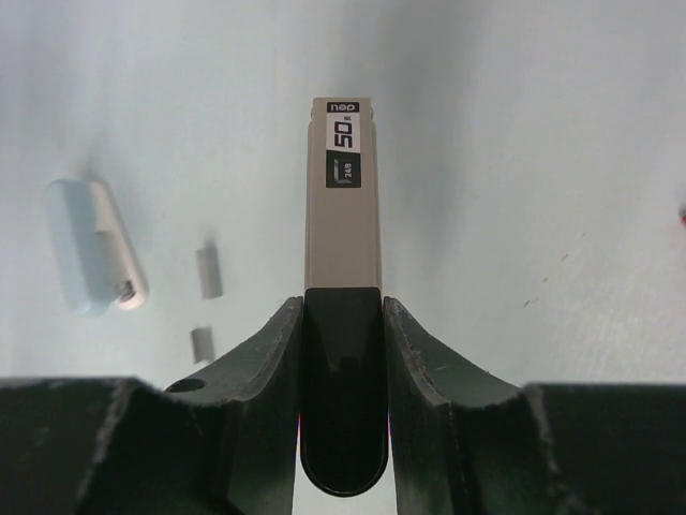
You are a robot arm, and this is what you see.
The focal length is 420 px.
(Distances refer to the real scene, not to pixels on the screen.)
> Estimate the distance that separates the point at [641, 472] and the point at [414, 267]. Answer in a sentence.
They're about 8.7 inches apart.
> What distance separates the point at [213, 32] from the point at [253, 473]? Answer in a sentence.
The distance is about 11.9 inches.
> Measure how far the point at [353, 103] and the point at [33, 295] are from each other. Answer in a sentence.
I'd say 15.0 inches.
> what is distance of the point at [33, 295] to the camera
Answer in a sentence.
It's 15.3 inches away.
